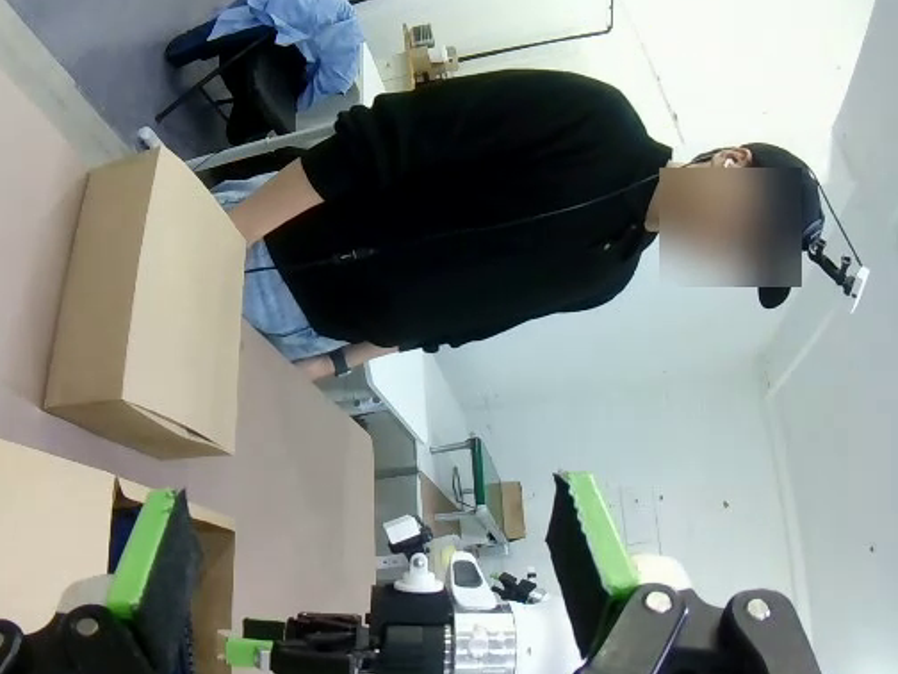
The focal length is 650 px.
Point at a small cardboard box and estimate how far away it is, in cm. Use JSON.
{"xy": [146, 339], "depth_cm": 48.9}
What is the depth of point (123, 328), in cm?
46.9
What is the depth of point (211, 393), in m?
0.572
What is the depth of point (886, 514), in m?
2.218
